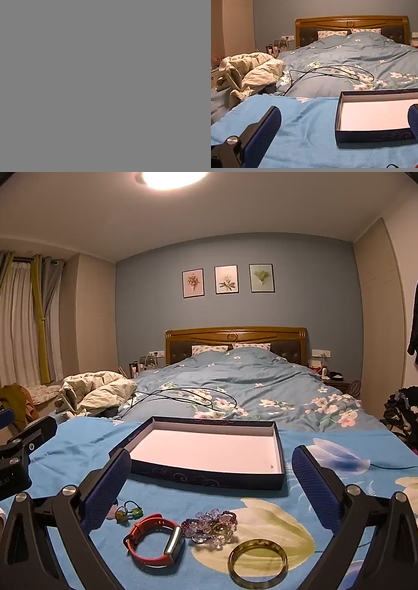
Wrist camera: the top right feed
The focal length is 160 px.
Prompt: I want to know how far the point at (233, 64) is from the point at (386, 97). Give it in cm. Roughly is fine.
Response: 78 centimeters

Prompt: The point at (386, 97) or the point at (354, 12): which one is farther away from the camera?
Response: The point at (354, 12)

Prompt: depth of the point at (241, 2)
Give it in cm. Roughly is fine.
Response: 233 centimeters

